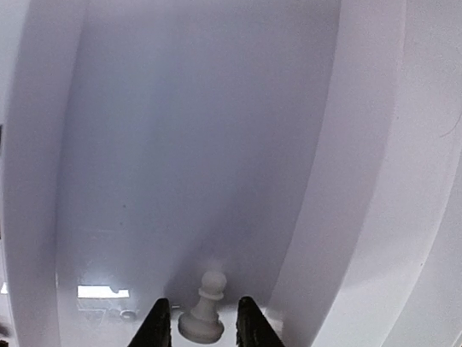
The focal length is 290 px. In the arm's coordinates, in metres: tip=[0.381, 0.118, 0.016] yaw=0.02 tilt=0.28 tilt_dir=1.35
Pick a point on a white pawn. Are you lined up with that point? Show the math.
White pawn: pixel (199, 325)
Going straight down, the gripper lands at: (205, 311)
Gap right in the image ≈ -0.003 m
Gap up in the image ≈ -0.002 m
Image right, in the arm's axes = (cos(yaw), sin(yaw)) = (cos(0.02), sin(0.02)) = (1.000, 0.020)
Image up, in the arm's axes = (-sin(yaw), cos(yaw)) = (-0.020, 1.000)
Move = gap right × image right + gap up × image up = -0.003 × (1.000, 0.020) + (-0.002) × (-0.020, 1.000) = (-0.003, -0.002) m
Goal = tip + move = (0.381, 0.118) + (-0.003, -0.002) = (0.378, 0.116) m
Length of the move = √((-0.003)² + (-0.002)²) = 0.004 m
Lined up (within 0.02 m)? 0.004 < 0.02, so yes
